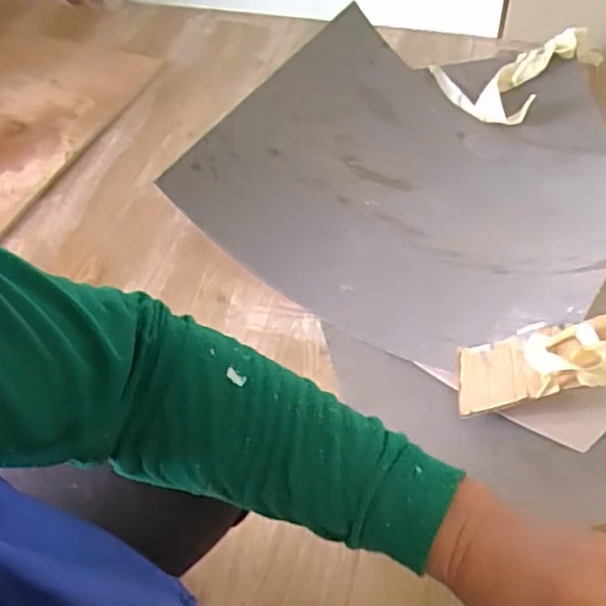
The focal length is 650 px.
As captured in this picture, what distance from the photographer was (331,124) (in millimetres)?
1097

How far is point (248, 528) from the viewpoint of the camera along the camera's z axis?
735 mm

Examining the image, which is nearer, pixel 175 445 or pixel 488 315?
pixel 175 445

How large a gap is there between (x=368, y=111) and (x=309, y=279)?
34.3cm

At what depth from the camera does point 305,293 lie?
0.984 meters

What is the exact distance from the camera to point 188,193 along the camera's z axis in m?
0.986

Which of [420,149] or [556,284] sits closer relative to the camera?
[556,284]

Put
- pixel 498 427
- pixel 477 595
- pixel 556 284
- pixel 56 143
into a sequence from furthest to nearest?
pixel 56 143 > pixel 556 284 > pixel 498 427 > pixel 477 595

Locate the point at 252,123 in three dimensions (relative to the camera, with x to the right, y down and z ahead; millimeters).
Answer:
(-79, -283, 1044)

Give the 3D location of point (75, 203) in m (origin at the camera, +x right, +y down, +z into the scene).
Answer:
(-0.407, -0.178, 1.181)

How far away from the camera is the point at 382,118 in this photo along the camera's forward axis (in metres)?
1.142

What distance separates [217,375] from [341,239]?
0.683m

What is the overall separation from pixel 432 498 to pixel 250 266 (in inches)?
27.09

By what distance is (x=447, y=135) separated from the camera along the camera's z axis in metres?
1.155

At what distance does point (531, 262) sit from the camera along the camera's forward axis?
3.097 feet

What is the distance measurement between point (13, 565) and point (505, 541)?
228 millimetres

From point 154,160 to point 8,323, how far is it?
0.988 m

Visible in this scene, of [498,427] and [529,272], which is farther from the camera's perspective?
[529,272]

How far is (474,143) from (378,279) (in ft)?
1.143

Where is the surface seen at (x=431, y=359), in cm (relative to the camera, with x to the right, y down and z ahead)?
(18.1, 8.0, 89.6)

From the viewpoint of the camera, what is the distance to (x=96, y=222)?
1150mm

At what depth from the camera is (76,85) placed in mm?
1406

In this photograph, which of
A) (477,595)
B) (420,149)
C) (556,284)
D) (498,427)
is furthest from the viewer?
(420,149)
